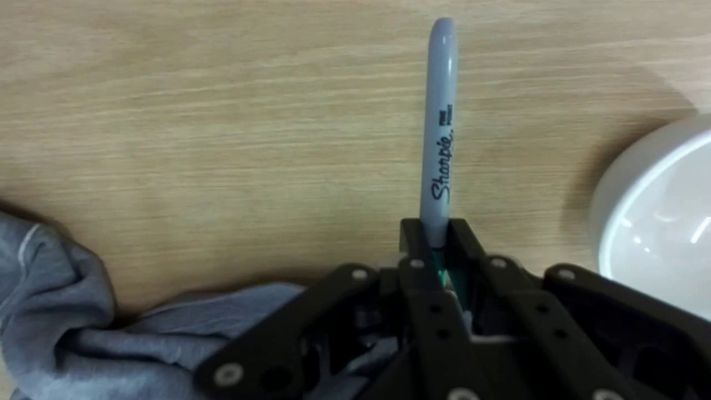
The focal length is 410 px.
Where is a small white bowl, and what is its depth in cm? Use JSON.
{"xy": [650, 207], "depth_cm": 27.6}
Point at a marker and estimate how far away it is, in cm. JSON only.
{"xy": [435, 193], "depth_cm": 15.6}
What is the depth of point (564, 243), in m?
0.290
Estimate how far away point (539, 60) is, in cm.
23.5
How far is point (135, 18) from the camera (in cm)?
22.7
